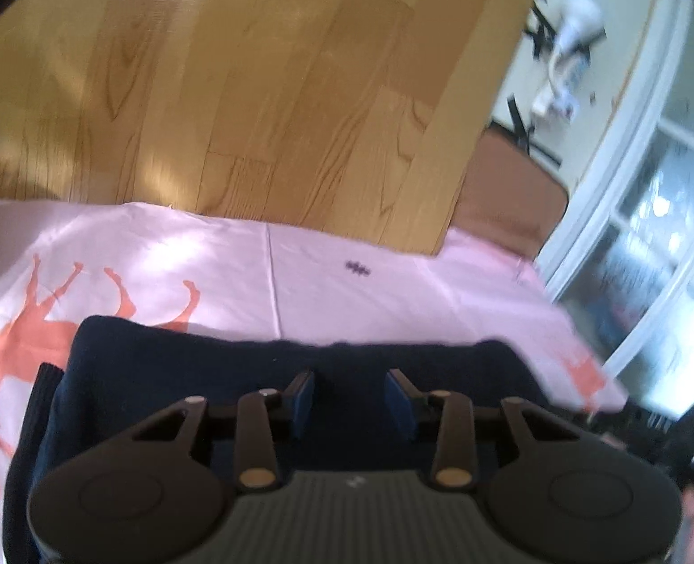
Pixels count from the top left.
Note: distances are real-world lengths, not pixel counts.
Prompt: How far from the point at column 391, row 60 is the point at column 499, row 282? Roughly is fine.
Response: 34 cm.

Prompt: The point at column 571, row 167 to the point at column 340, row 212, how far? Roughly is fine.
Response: 48 cm.

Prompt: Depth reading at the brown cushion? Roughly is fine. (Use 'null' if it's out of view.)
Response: 50 cm.

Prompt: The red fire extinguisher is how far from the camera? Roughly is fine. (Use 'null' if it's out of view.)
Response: null

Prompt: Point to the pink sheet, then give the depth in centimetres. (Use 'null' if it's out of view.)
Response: column 347, row 289, 32 cm

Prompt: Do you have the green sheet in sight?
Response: No.

